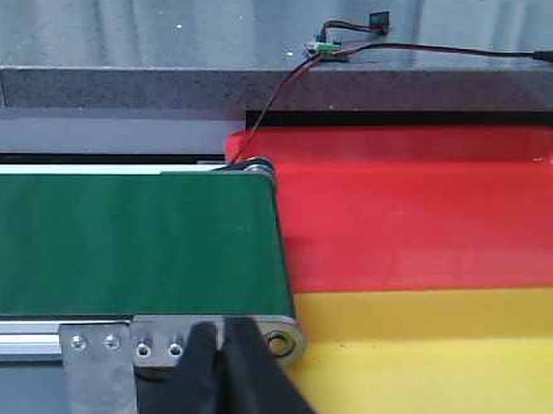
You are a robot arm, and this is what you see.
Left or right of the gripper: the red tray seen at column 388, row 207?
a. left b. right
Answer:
b
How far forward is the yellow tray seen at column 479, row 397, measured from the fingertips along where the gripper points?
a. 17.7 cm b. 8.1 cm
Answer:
a
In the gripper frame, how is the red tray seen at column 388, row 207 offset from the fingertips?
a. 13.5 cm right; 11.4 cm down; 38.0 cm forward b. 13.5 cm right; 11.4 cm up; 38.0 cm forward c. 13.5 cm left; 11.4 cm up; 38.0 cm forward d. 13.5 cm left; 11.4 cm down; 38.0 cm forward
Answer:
a
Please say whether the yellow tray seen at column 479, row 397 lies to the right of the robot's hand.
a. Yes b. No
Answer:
a
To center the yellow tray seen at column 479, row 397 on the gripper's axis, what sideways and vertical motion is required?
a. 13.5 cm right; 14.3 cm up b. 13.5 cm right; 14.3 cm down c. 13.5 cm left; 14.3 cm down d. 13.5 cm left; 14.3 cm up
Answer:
b
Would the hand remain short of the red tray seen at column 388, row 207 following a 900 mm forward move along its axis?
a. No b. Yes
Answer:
a
